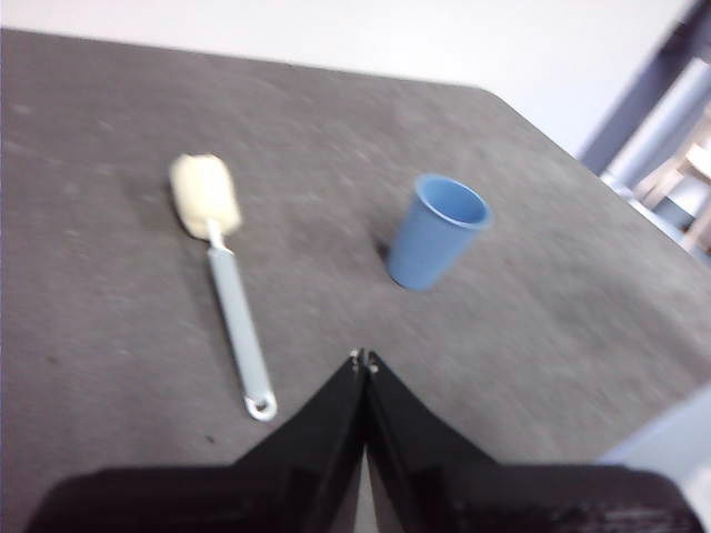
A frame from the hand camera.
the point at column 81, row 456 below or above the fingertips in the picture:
below
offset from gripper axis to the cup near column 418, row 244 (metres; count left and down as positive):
-0.06, 0.09
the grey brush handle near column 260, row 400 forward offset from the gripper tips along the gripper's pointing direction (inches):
8
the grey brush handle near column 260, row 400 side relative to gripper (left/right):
left
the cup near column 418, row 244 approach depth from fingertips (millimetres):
374
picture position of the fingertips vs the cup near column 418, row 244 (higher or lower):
lower
